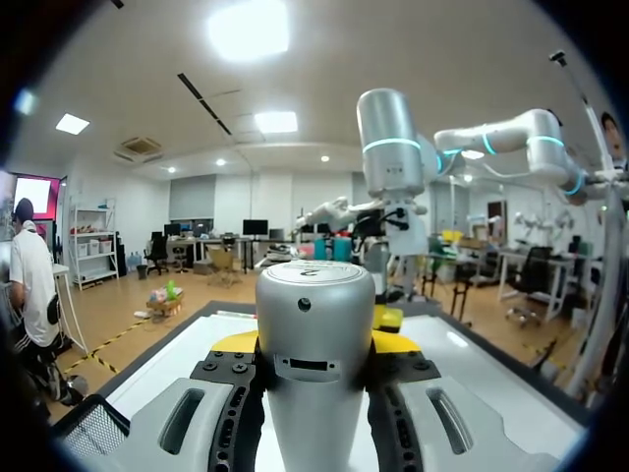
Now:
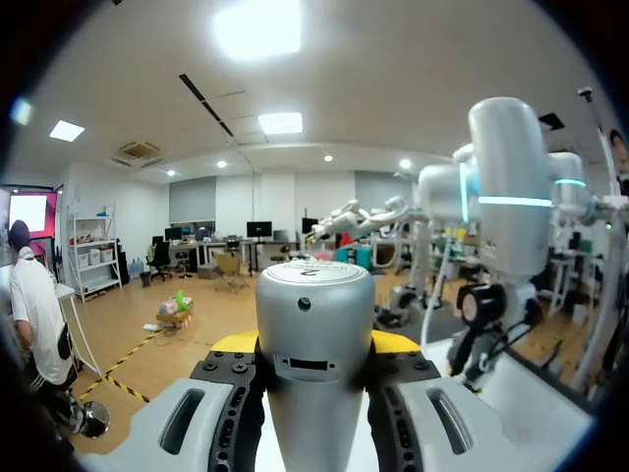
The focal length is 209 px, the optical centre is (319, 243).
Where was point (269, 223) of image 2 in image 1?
[265, 222]
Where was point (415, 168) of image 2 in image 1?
hidden
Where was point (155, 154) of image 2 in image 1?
[156, 151]
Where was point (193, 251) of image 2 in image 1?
[190, 247]
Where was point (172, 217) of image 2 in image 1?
[172, 214]
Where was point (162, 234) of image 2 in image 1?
[161, 230]
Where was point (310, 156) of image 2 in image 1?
[306, 156]
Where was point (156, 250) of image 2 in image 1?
[154, 244]
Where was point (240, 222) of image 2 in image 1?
[237, 220]
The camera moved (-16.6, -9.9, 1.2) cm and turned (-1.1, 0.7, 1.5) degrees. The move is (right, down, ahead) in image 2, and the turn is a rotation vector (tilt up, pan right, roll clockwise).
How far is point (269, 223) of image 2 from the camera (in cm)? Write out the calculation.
In image 1: (265, 222)
Lens distortion: small
With the camera's turn undone = (265, 222) rotated by (1.1, -0.7, -1.5) degrees = (262, 219)
Shift in x = 262 − 269 = -7 px, too small to triangulate
Depth by eye ≈ 450.2 cm
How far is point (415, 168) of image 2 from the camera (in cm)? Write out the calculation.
In image 1: hidden, so can't triangulate
Depth by eye ≈ 453.8 cm
